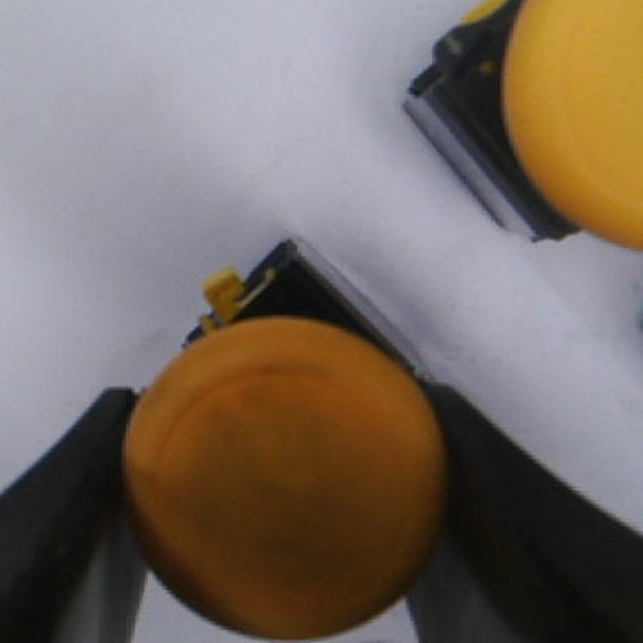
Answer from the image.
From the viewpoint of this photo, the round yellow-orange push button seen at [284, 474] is 93 millimeters away.
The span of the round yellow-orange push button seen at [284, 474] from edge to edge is 38 millimeters.
